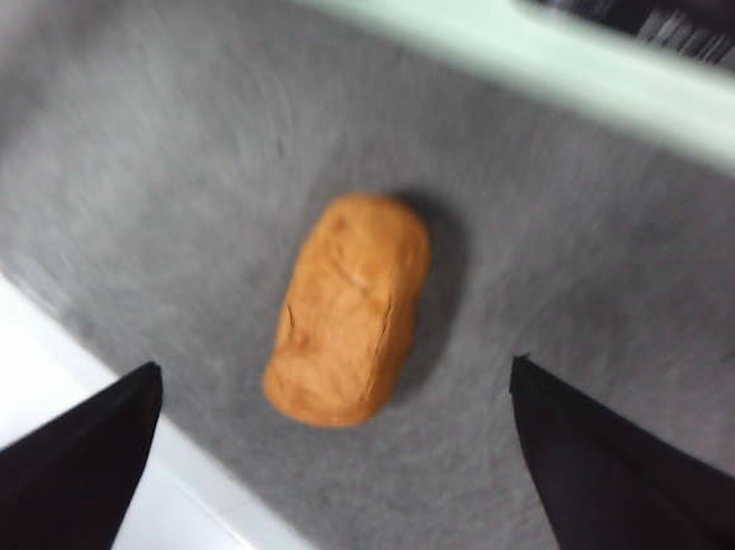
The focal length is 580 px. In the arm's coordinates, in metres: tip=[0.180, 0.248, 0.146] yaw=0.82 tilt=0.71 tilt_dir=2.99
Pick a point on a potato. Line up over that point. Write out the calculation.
Potato: at (348, 306)
Going straight down, the gripper lands at: (469, 370)
Error right in the image ≈ -0.031 m
Error up in the image ≈ 0.023 m
Image right, in the arm's axes = (cos(yaw), sin(yaw)) = (cos(0.82), sin(0.82)) = (0.682, 0.731)
Image up, in the arm's axes = (-sin(yaw), cos(yaw)) = (-0.731, 0.682)
Move = error right * image right + error up * image up = -0.031 * (0.682, 0.731) + 0.023 * (-0.731, 0.682) = (-0.038, -0.007) m
Target = tip + move = (0.180, 0.248) + (-0.038, -0.007) = (0.142, 0.241) m
Distance to move = sqrt((-0.038)^2 + (-0.007)^2) = 0.039 m
Lined up before the move (within 0.02 m)? 0.039 >= 0.02, so no
